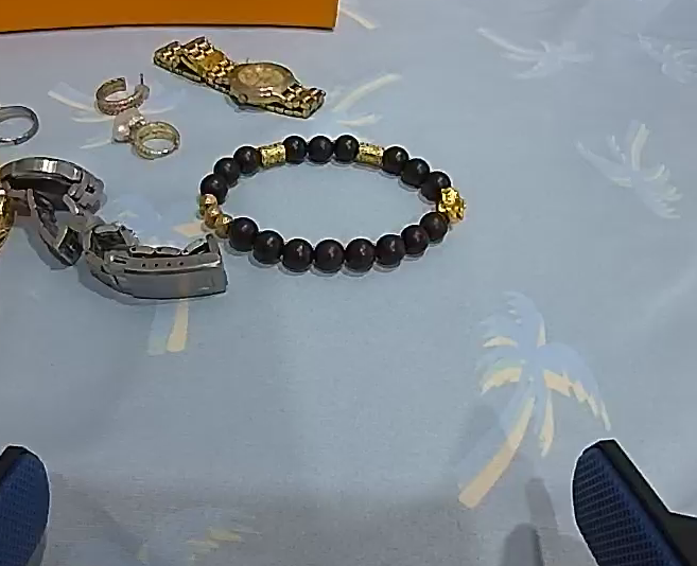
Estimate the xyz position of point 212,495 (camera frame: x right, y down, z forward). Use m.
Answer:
(-0.028, 0.044, 0.130)

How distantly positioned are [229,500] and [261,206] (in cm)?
9.0

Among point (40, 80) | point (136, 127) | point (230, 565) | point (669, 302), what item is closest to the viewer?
point (230, 565)

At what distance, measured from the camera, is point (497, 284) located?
175 mm

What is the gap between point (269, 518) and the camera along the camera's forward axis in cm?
12.7

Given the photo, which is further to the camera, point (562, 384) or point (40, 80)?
point (40, 80)

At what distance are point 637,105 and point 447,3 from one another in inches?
4.05

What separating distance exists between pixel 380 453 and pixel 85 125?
0.150 metres

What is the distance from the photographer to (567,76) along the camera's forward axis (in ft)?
0.832

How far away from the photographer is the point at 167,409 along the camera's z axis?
0.466 feet

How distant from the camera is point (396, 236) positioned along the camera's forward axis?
176 mm

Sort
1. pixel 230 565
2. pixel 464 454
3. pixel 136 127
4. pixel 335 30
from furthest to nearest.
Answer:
pixel 335 30 → pixel 136 127 → pixel 464 454 → pixel 230 565

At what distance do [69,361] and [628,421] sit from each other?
13.7 centimetres

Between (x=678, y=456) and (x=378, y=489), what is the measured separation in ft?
0.247

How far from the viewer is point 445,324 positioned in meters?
0.165

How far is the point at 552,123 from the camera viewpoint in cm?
23.0

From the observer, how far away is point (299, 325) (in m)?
0.161

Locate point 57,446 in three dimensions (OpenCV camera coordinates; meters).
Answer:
(-0.064, 0.037, 0.132)

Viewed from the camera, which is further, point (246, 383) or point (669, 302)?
point (669, 302)

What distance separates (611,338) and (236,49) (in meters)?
0.176

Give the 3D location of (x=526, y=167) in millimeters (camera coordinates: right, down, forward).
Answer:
(59, -38, 210)

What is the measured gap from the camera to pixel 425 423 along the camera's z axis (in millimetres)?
146

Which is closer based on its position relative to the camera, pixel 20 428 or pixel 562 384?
pixel 20 428
